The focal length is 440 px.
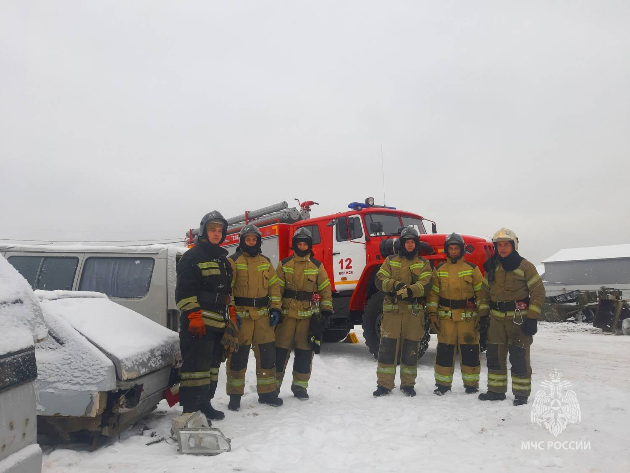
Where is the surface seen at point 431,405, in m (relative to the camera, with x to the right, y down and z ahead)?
(1.16, 1.68, 4.40)

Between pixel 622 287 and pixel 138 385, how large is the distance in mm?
20662

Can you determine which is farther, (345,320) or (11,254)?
(345,320)

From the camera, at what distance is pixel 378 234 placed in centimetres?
736

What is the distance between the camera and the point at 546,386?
5023 mm

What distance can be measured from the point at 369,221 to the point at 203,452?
514cm

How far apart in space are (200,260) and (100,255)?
158 centimetres

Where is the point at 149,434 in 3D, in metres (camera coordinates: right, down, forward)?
(-1.29, 1.54, 3.43)

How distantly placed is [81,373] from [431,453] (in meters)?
2.44

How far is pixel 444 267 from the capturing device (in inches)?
202

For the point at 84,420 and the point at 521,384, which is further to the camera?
the point at 521,384

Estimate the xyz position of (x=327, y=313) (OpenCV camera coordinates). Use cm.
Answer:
(14, 85, 490)

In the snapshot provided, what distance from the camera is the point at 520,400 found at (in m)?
4.29

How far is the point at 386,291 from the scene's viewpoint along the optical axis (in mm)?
4980

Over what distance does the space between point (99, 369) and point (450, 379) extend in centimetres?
363

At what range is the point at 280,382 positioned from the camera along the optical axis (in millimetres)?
4809

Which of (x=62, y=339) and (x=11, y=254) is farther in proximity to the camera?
(x=11, y=254)

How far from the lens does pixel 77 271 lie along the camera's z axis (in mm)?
4859

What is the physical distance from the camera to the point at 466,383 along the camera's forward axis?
192 inches

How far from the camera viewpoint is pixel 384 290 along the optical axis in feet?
16.3

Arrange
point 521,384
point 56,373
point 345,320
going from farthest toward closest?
point 345,320 > point 521,384 > point 56,373

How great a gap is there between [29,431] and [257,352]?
3.00m

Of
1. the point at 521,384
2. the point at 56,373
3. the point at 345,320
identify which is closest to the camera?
the point at 56,373
